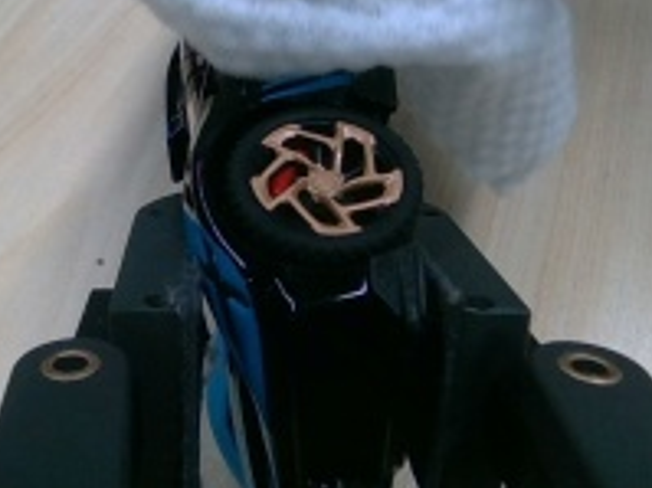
1. The spot at (x=558, y=453) is how far from the camera? Roughly is fine.
6 cm
2. What's the z-distance of the spot at (x=578, y=286) from the camera? Roughly is fine.
15 cm
3. How far back from the lens is the spot at (x=80, y=185)? Roughly is fine.
16 cm
4. What's the z-distance of the spot at (x=371, y=263) from the camera? Roughly is fine.
7 cm
5. Please give distance of the spot at (x=247, y=217) from the spot at (x=558, y=198). Roughly is fine.
11 cm
6. Compute the depth of the spot at (x=247, y=217) in camera coordinates. Roughly is fine.
7 cm
7. Tell me if the spot at (x=558, y=198) is nearer to the camera than 20 cm.
yes
